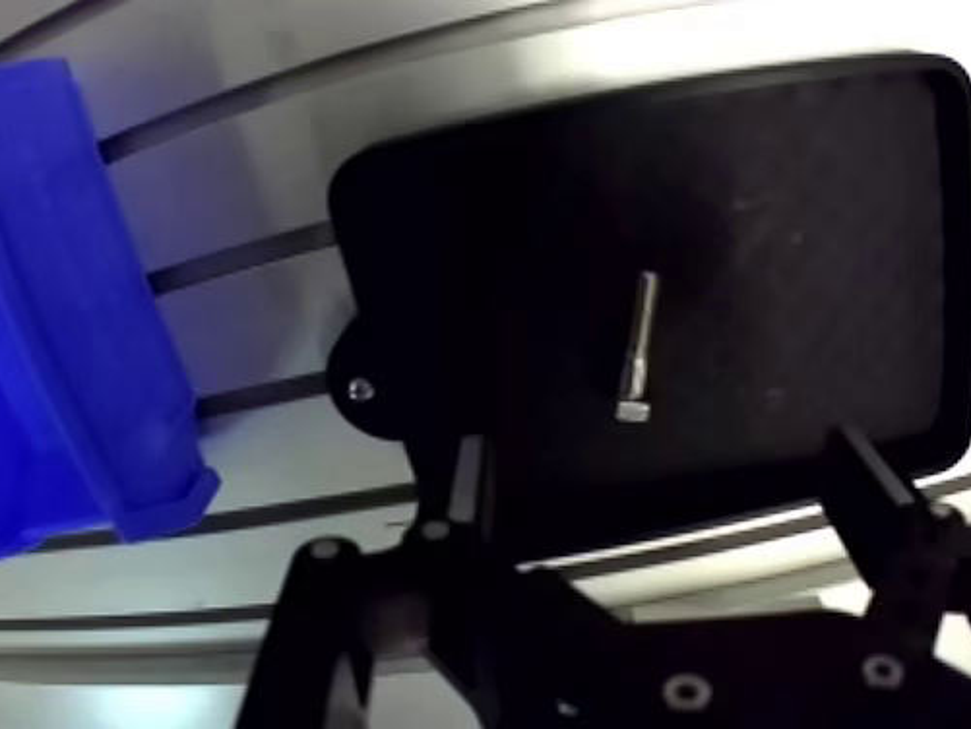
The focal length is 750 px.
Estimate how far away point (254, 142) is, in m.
0.216
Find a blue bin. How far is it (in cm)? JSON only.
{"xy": [26, 330], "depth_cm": 16.5}
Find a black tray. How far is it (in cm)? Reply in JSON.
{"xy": [820, 212], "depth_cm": 22.0}
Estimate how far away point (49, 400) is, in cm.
17.2
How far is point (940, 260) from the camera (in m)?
0.226
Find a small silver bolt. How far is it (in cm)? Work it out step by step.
Location: (640, 349)
Edges: (632, 422), (642, 271)
Apparent size = sqrt((642 - 632)^2 + (422 - 271)^2) = 151 px
Physical size: about 4.7 cm
Depth = focal length * physical size / apparent size = 750 * 4.7 / 151 = 23.3 cm
